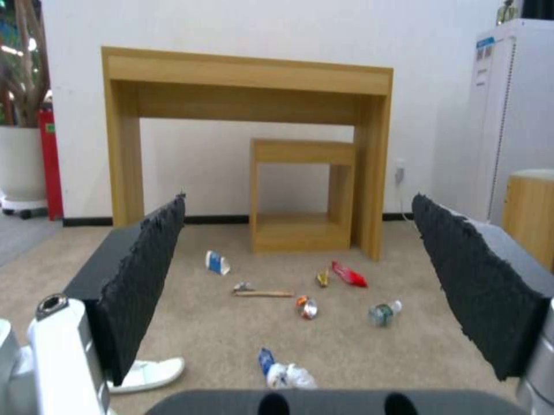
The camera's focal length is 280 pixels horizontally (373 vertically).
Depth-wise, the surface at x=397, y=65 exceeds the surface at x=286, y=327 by 1.0 metres.
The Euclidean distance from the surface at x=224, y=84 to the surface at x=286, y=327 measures 0.9 metres.
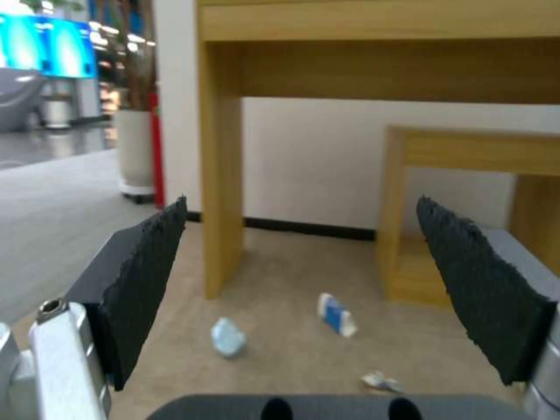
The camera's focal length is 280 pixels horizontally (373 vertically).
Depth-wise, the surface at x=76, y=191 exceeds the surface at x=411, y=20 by 1.4 metres.
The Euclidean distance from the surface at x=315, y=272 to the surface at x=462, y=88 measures 0.8 metres.
